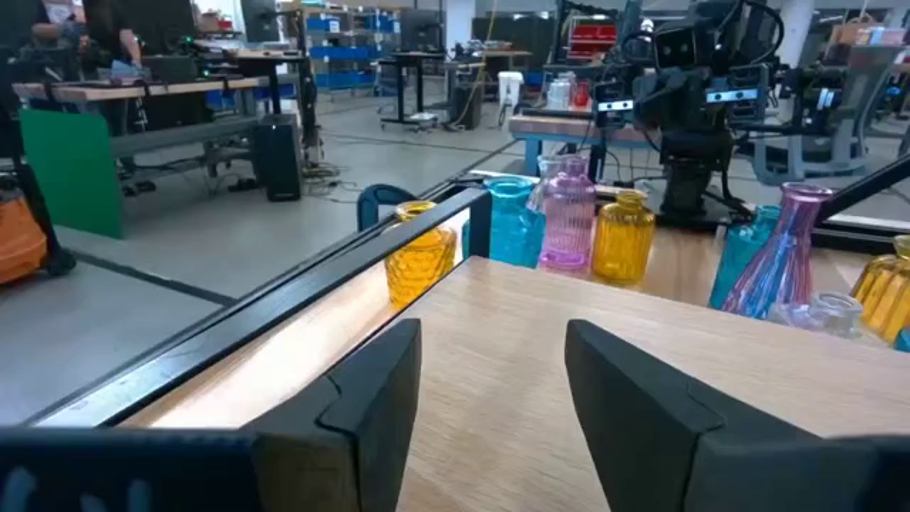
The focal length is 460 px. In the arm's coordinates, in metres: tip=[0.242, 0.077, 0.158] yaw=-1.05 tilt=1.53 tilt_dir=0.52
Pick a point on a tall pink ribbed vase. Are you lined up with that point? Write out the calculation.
Tall pink ribbed vase: at (775, 279)
Spot straight below the gripper: (495, 432)
Offset right in the picture: about 0.249 m
Offset up in the picture: about 0.248 m
Picture right, in the arm's axes = (cos(yaw), sin(yaw)) = (cos(-1.05), sin(-1.05)) = (0.498, -0.867)
Picture up, in the arm's axes = (-sin(yaw), cos(yaw)) = (0.867, 0.498)
Move = offset right * picture right + offset up * picture up = 0.249 * (0.498, -0.867) + 0.248 * (0.867, 0.498) = (0.339, -0.092) m
New position = tip + move = (0.242, 0.077) + (0.339, -0.092) = (0.581, -0.015) m
Distance to move = sqrt(0.339^2 + (-0.092)^2) = 0.351 m
Lined up (within 0.02 m)? 0.351 >= 0.02, so no
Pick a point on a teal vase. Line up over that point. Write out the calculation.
Teal vase: at (516, 229)
Spot straight below the gripper: (495, 432)
Offset right in the picture: about 0.042 m
Offset up in the picture: about 0.299 m
Picture right, in the arm's axes = (cos(yaw), sin(yaw)) = (cos(-1.05), sin(-1.05)) = (0.498, -0.867)
Picture up, in the arm's axes = (-sin(yaw), cos(yaw)) = (0.867, 0.498)
Move = offset right * picture right + offset up * picture up = 0.042 * (0.498, -0.867) + 0.299 * (0.867, 0.498) = (0.280, 0.112) m
New position = tip + move = (0.242, 0.077) + (0.280, 0.112) = (0.522, 0.189) m
Distance to move = sqrt(0.280^2 + 0.112^2) = 0.302 m
Lined up to begin with (within 0.02 m)? 0.302 >= 0.02, so no
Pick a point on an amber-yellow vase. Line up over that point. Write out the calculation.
Amber-yellow vase: at (623, 236)
Spot straight below the gripper: (495, 432)
Offset right in the picture: about 0.171 m
Offset up in the picture: about 0.384 m
Picture right, in the arm's axes = (cos(yaw), sin(yaw)) = (cos(-1.05), sin(-1.05)) = (0.498, -0.867)
Picture up, in the arm's axes = (-sin(yaw), cos(yaw)) = (0.867, 0.498)
Move = offset right * picture right + offset up * picture up = 0.171 * (0.498, -0.867) + 0.384 * (0.867, 0.498) = (0.418, 0.043) m
New position = tip + move = (0.242, 0.077) + (0.418, 0.043) = (0.660, 0.120) m
Distance to move = sqrt(0.418^2 + 0.043^2) = 0.420 m
Lined up to begin with (within 0.02 m)? 0.420 >= 0.02, so no
